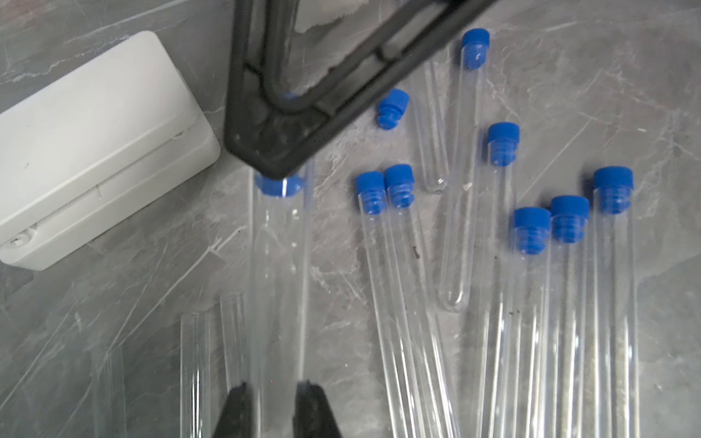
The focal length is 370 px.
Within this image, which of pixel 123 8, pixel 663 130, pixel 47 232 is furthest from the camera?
pixel 123 8

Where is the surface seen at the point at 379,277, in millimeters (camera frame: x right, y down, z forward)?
(13, 29, 208)

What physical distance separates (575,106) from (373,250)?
5.62 inches

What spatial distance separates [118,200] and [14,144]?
59 millimetres

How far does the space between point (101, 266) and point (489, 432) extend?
0.726ft

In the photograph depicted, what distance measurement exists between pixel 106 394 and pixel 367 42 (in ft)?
0.70

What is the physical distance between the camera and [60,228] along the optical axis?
0.616 feet

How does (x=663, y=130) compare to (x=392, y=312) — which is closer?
(x=392, y=312)

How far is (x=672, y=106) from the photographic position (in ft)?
0.79

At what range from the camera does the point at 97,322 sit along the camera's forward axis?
196mm

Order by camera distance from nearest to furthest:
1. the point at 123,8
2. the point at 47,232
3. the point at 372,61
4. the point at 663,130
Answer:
the point at 372,61 → the point at 47,232 → the point at 663,130 → the point at 123,8

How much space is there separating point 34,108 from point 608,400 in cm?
31.6

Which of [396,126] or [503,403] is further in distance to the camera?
[396,126]

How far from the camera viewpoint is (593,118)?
0.24 meters

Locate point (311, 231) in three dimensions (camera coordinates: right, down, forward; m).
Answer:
(-0.024, 0.006, 0.214)

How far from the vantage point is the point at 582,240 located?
0.708 ft

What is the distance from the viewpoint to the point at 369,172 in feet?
0.70

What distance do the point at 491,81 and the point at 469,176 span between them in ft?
0.21

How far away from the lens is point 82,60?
249 mm

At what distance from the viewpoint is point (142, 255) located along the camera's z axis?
0.21 meters

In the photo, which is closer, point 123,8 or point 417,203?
point 417,203

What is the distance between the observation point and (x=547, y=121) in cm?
23.6

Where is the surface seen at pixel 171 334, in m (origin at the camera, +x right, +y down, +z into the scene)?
(-0.100, 0.060, 0.196)
